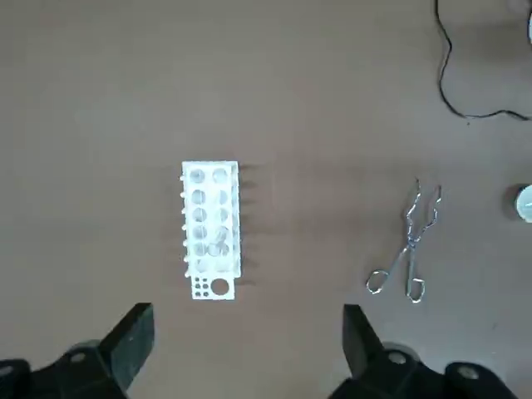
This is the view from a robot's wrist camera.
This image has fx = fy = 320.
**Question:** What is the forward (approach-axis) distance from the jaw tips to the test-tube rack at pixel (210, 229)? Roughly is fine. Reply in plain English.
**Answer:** 14 inches or so.

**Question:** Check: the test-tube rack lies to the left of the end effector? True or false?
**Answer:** true

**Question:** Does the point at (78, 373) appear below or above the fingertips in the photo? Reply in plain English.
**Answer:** In the photo, the point at (78, 373) is below the fingertips.

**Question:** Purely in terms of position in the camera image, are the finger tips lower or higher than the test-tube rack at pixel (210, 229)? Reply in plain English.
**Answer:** The finger tips are lower in the camera image.

